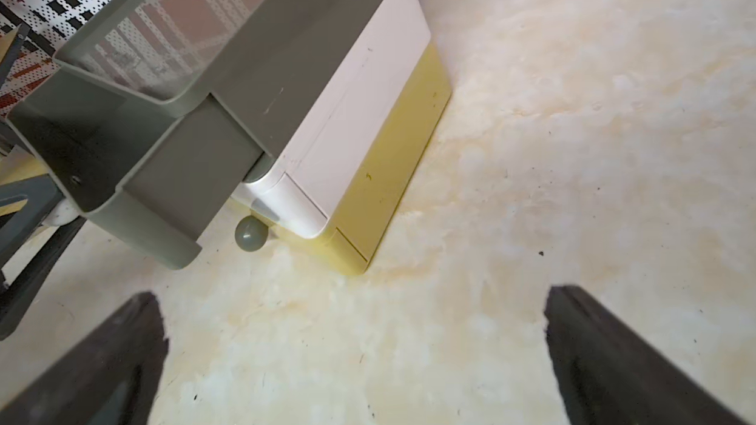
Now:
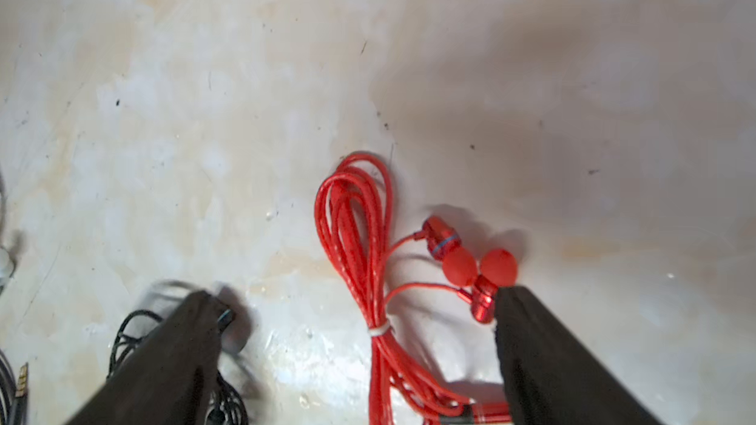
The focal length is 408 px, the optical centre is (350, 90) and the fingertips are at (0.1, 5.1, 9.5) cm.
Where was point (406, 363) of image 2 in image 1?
out of view
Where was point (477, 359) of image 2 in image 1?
out of view
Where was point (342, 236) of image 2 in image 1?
out of view
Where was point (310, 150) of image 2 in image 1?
out of view
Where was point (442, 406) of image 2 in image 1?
out of view
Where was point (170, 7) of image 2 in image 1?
[244, 326]
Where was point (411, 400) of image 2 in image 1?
out of view
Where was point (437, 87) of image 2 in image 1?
[402, 387]
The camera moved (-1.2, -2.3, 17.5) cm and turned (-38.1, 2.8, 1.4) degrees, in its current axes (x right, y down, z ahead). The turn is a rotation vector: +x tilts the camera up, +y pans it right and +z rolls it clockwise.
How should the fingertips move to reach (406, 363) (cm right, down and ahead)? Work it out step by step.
In image 1: out of view, so can't triangulate
Depth ≈ 14.7 cm
Right of the camera ≈ 2.0 cm
Down from the camera ≈ 9.2 cm
Offset = (right, down, depth) − fingertips = (2.0, 9.2, 14.7) − (0.1, 5.1, 9.5) = (1.9, 4.1, 5.2) cm
Between the fingers? no
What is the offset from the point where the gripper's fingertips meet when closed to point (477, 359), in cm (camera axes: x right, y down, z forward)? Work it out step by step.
In image 1: out of view, so can't triangulate
Depth ≈ 14.9 cm
Right of the camera ≈ 4.6 cm
Down from the camera ≈ 9.2 cm
Offset = (right, down, depth) − fingertips = (4.6, 9.2, 14.9) − (0.1, 5.1, 9.5) = (4.5, 4.1, 5.4) cm
Between the fingers? no
